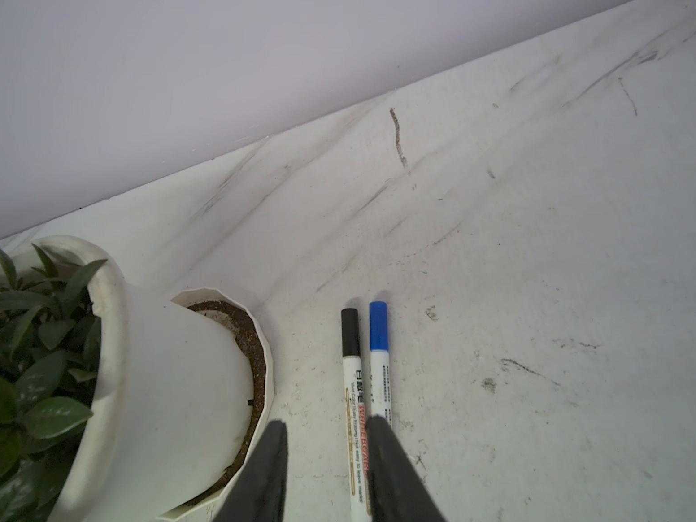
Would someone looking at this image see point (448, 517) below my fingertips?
Yes
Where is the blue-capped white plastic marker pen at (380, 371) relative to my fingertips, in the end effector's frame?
4.4 cm to the right, 7.6 cm down, 9.8 cm forward
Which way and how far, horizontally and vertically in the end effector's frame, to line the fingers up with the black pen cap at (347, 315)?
2.2 cm to the right, 5.2 cm down
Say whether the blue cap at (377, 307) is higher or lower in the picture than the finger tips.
Higher
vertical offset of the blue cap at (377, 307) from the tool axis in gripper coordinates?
4.5 cm down
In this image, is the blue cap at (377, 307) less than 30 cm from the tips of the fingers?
Yes
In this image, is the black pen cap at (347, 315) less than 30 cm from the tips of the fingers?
Yes
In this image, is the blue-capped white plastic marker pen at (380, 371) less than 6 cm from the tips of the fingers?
No
